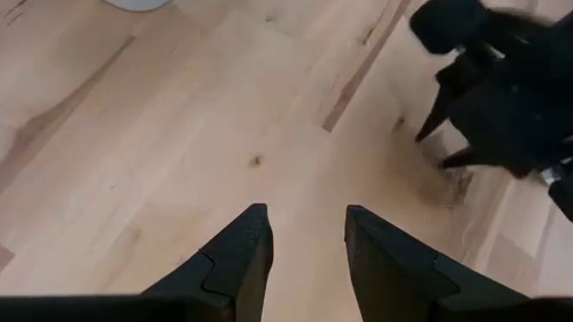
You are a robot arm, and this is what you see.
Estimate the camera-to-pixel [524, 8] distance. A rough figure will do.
18 inches.

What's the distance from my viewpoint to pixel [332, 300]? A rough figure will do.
11 inches.

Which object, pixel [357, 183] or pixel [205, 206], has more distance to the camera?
Pixel [357, 183].

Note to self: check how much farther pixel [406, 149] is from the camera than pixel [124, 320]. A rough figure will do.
12 inches.

